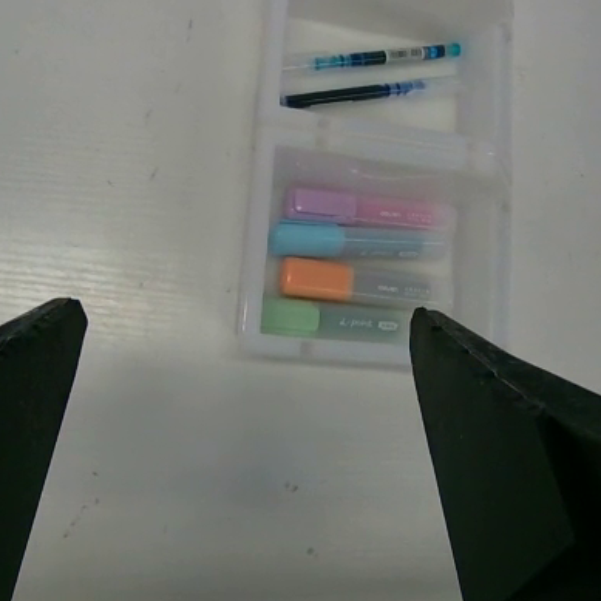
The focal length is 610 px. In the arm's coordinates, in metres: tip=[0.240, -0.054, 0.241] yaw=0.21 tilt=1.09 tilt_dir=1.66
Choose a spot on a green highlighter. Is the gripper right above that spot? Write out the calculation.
Green highlighter: at (286, 317)
Where the gripper would land: (174, 346)
Gap right in the image ≈ 0.065 m
Gap up in the image ≈ 0.018 m
Image right, in the arm's axes = (cos(yaw), sin(yaw)) = (cos(0.21), sin(0.21)) = (0.978, 0.208)
Image up, in the arm's axes = (-sin(yaw), cos(yaw)) = (-0.208, 0.978)
Move = gap right × image right + gap up × image up = 0.065 × (0.978, 0.208) + 0.018 × (-0.208, 0.978) = (0.060, 0.031) m
New position = tip + move = (0.240, -0.054) + (0.060, 0.031) = (0.300, -0.023) m
Distance to move = √(0.060² + 0.031²) = 0.068 m
Lined up (within 0.02 m)? 0.068 ≥ 0.02, so no
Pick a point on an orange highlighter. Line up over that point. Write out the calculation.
Orange highlighter: at (306, 278)
Where the gripper would land: (174, 346)
Gap right in the image ≈ 0.077 m
Gap up in the image ≈ 0.042 m
Image right, in the arm's axes = (cos(yaw), sin(yaw)) = (cos(0.21), sin(0.21)) = (0.978, 0.208)
Image up, in the arm's axes = (-sin(yaw), cos(yaw)) = (-0.208, 0.978)
Move = gap right × image right + gap up × image up = 0.077 × (0.978, 0.208) + 0.042 × (-0.208, 0.978) = (0.067, 0.057) m
New position = tip + move = (0.240, -0.054) + (0.067, 0.057) = (0.307, 0.003) m
Distance to move = √(0.067² + 0.057²) = 0.088 m
Already lined up (within 0.02 m)? 0.088 ≥ 0.02, so no
